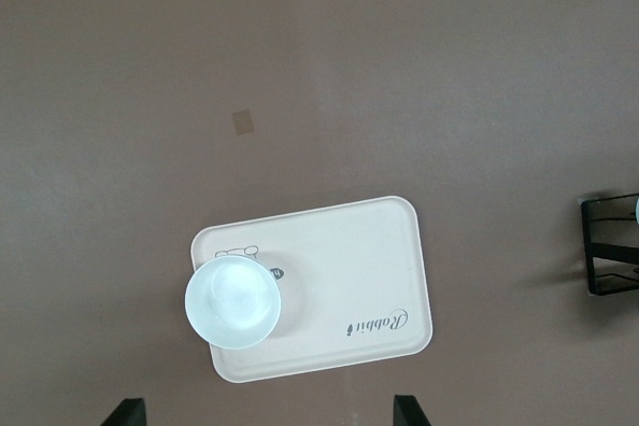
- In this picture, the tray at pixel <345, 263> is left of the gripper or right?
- The tray at pixel <345, 263>? right.
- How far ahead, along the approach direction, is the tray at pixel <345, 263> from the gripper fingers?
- About 40.5 centimeters, forward only.
